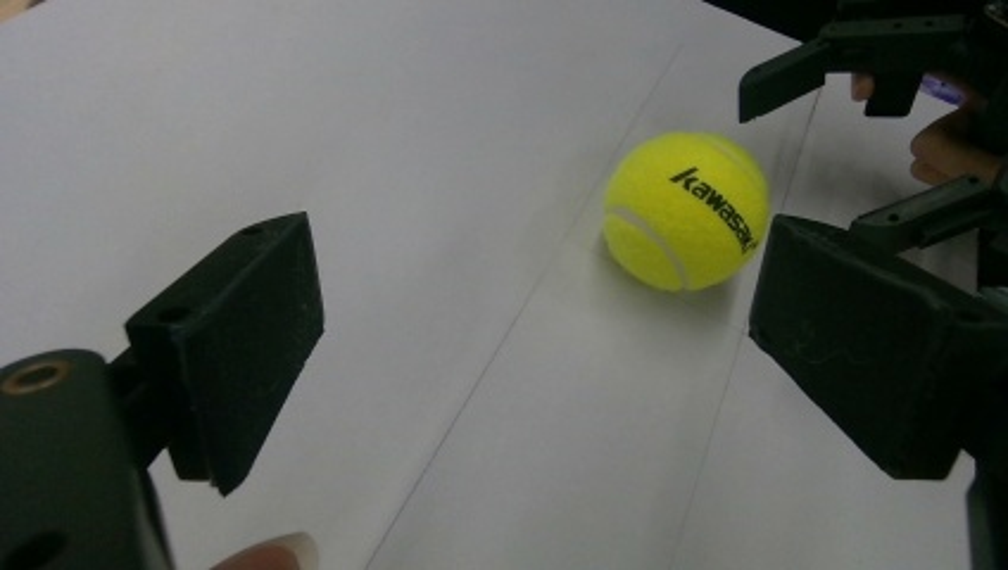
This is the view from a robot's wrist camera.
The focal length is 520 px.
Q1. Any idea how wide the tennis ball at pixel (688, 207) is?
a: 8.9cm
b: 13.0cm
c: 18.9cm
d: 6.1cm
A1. d

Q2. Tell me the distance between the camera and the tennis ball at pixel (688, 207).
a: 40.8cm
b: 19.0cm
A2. b

